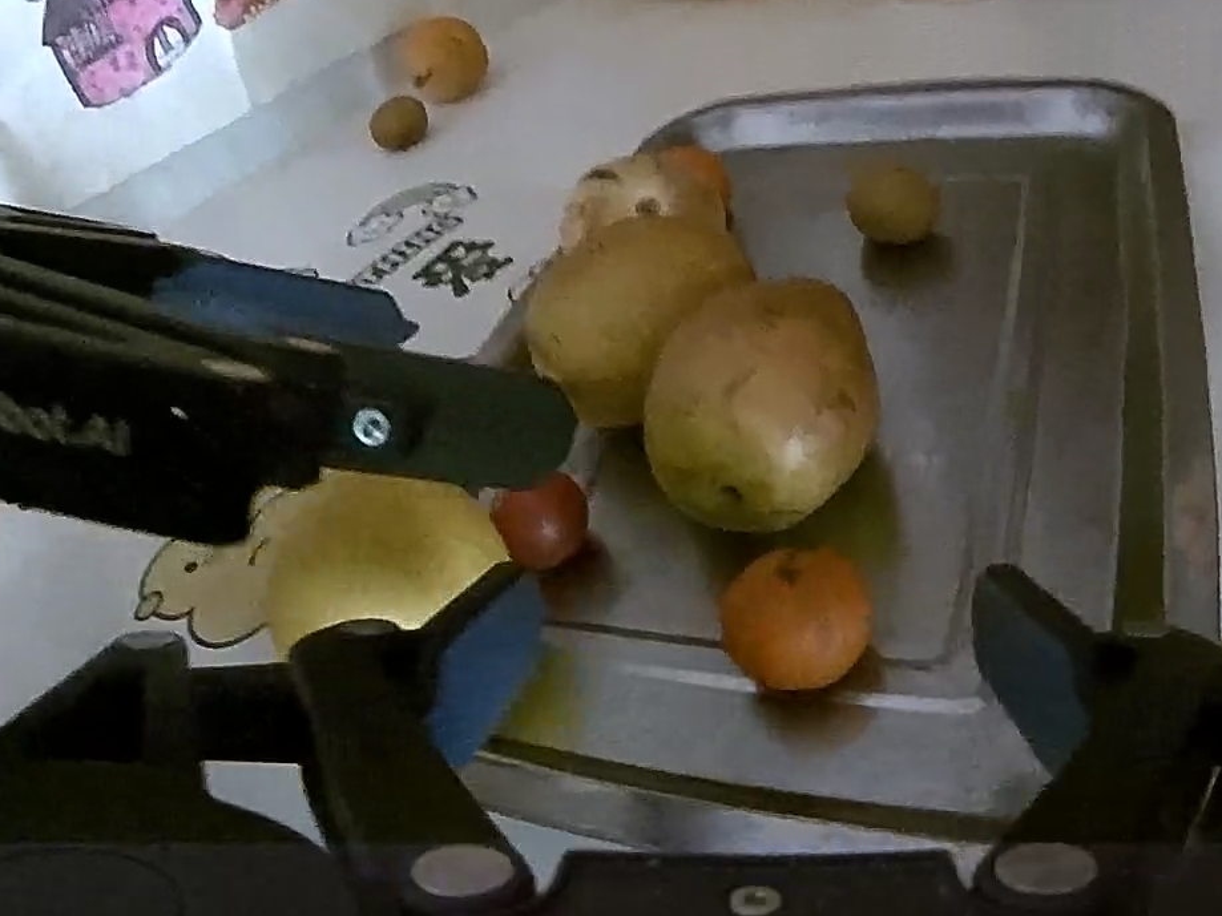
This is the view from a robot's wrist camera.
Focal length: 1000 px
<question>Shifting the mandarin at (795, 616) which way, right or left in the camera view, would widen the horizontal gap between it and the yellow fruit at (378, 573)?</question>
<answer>right</answer>
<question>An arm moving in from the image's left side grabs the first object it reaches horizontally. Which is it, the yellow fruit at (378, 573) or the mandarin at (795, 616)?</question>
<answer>the yellow fruit</answer>
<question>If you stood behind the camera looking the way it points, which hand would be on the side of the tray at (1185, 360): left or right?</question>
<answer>right</answer>
